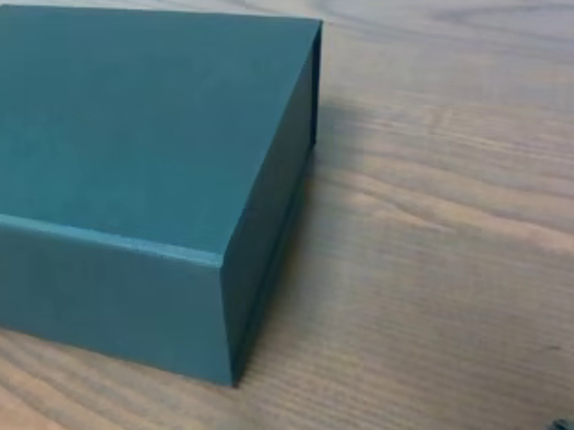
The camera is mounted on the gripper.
Q: depth of pixel [144, 4]
Answer in centimeters.
A: Roughly 54.7cm.
Q: I'd like to know which is nearer the camera: pixel [456, 382] or pixel [541, 124].
A: Pixel [456, 382].
Q: Of pixel [30, 178] and pixel [257, 309], which sits deeper in the scene?
A: Pixel [257, 309].
Q: I'd like the distance from the camera to pixel [240, 259]. Answer in centimeters.
A: Roughly 22.9cm.
Q: distance from camera to pixel [200, 366] (centimeters)?
A: Roughly 25.1cm.
